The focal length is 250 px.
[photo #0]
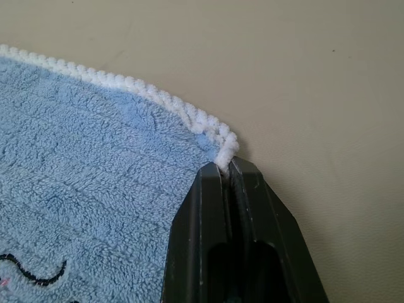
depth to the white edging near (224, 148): 97 mm
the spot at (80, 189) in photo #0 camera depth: 97 mm
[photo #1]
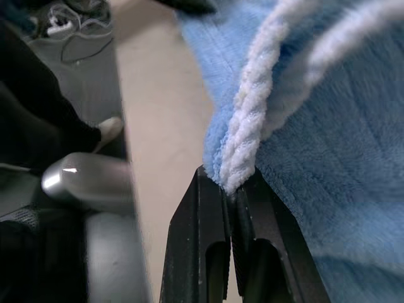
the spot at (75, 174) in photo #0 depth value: 100 mm
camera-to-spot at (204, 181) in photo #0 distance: 74 mm
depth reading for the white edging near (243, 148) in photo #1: 71 mm
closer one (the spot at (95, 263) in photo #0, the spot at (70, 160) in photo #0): The spot at (95, 263) in photo #0
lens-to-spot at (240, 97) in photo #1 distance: 72 mm
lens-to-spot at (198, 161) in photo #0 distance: 98 mm
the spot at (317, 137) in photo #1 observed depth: 91 mm
